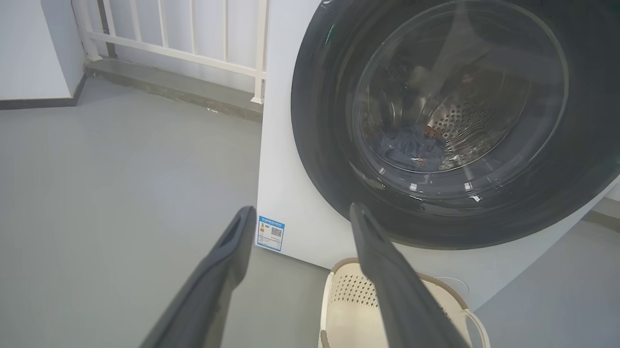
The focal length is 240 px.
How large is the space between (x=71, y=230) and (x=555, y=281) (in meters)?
1.462

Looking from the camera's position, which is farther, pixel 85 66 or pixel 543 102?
pixel 85 66

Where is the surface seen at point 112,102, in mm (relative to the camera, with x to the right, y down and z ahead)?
(-1058, -357, 1225)

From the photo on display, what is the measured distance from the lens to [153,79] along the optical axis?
126.6cm

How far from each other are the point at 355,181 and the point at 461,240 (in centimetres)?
20.6

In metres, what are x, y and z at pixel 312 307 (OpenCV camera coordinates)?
(0.005, 0.322, 0.545)

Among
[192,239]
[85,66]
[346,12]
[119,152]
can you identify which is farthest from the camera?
[85,66]

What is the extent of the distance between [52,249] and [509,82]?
101.7cm

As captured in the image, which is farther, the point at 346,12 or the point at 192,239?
the point at 192,239

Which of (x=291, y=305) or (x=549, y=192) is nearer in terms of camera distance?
(x=549, y=192)

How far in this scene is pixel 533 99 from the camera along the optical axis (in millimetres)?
340

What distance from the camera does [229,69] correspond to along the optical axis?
3.826 feet

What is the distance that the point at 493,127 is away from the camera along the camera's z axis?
39.1cm

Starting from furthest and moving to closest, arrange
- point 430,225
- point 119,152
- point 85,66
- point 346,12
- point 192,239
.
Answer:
point 85,66
point 119,152
point 192,239
point 430,225
point 346,12

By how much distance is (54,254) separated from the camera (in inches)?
21.24

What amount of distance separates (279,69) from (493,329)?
0.782 meters

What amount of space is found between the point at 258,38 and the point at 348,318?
1098mm

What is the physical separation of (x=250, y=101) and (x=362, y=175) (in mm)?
974

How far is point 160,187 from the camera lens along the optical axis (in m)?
0.786

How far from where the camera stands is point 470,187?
420mm

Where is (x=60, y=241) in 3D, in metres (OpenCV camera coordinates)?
(-0.639, 0.187, 0.571)

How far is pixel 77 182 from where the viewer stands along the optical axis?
2.441 ft

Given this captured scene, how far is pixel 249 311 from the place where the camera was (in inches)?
20.20
